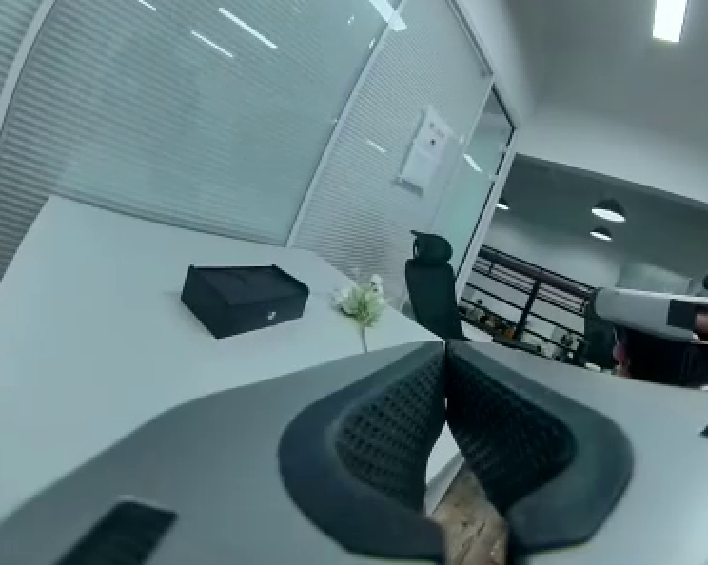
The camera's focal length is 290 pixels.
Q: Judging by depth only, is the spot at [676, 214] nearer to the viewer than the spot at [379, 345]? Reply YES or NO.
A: NO
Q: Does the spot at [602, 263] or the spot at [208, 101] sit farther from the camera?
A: the spot at [602, 263]
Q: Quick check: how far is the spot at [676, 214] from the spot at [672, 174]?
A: about 2.59 metres
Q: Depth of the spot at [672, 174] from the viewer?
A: about 1.45 metres
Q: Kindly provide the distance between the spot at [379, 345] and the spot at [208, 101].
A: about 0.97 metres
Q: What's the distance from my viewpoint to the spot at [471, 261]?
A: about 2.90 metres
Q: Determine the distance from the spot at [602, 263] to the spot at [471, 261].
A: about 2.89 metres
